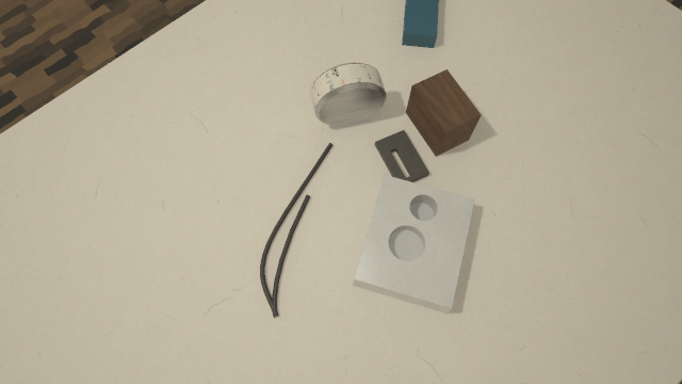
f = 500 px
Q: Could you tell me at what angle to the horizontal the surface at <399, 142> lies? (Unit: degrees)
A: 0 degrees
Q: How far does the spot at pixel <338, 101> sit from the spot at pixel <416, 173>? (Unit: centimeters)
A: 12 cm
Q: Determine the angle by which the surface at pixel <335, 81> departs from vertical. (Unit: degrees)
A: 67 degrees
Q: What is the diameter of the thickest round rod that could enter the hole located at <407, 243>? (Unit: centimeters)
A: 4 cm
